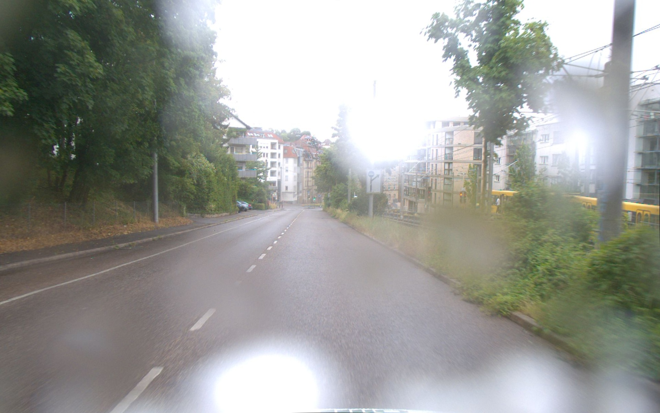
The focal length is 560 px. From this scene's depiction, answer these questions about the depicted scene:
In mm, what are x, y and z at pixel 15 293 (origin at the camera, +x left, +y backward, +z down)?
(5449, -9443, 1465)

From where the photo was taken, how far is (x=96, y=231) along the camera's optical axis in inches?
869

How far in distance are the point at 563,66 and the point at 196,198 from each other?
36551mm

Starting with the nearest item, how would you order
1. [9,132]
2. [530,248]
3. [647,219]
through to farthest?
[647,219] → [530,248] → [9,132]

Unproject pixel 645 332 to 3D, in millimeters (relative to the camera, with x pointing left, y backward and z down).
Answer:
(-2921, -5229, 1157)

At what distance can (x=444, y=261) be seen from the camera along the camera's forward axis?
12.9 meters

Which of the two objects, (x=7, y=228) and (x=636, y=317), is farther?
(x=7, y=228)

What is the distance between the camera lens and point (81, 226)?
69.7ft

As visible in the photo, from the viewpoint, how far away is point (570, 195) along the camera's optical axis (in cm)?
970

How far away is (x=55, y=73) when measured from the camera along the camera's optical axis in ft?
51.9

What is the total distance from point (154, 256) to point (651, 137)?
48.3 meters

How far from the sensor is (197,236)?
2445cm

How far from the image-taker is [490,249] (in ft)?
35.1

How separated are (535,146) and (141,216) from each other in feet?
195

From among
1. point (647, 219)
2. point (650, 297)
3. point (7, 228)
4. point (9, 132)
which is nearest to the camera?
point (650, 297)

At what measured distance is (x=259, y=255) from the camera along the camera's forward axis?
1590 centimetres

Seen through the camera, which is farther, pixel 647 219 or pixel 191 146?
pixel 191 146

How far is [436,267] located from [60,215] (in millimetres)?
15326

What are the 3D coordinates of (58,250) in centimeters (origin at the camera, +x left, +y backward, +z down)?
(830, -1663, 134)

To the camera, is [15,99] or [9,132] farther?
[9,132]

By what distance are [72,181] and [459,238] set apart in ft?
69.1

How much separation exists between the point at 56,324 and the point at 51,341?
0.99 m

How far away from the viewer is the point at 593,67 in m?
19.1
